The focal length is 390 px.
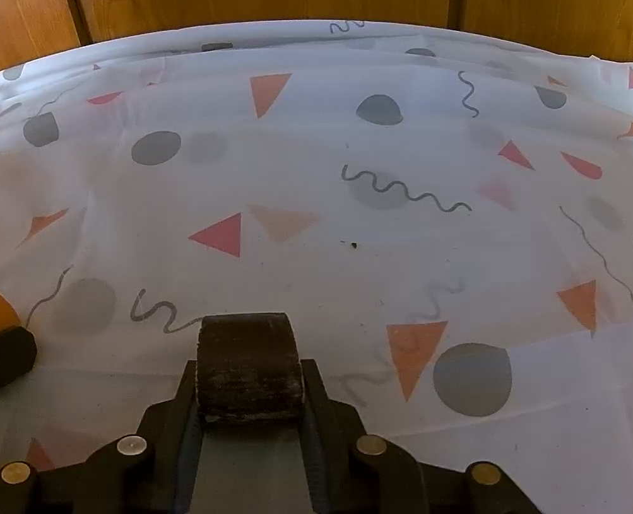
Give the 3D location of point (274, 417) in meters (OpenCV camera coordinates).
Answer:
(-0.010, 0.043, 0.098)

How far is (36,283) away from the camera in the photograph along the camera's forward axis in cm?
14.1

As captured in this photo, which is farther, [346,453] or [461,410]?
[461,410]

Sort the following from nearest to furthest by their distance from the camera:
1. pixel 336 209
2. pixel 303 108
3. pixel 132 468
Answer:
pixel 132 468, pixel 336 209, pixel 303 108

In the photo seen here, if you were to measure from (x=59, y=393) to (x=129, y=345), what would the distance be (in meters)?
0.033

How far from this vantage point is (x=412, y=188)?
0.192m

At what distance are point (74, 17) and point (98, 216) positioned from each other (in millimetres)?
294

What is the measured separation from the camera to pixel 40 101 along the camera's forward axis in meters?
0.275

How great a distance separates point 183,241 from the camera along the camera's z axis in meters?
0.163

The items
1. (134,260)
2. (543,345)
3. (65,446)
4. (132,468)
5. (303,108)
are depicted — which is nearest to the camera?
(132,468)

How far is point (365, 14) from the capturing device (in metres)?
0.330

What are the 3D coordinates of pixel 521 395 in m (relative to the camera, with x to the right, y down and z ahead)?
(0.074, 0.047, 0.118)

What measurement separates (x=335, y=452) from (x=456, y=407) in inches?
2.28

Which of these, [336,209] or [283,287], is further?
[336,209]

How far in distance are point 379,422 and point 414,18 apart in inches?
14.76

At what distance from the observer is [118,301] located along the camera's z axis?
14.0cm

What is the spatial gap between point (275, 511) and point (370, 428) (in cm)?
3.8

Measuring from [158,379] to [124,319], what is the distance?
32 millimetres

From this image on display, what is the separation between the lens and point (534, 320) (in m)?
0.140

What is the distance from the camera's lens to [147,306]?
14.0cm

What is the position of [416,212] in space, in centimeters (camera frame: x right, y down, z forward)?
(4.8, -2.1, 18.1)

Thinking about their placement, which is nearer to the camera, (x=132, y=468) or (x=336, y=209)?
(x=132, y=468)

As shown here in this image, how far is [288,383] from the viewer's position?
3.85 inches
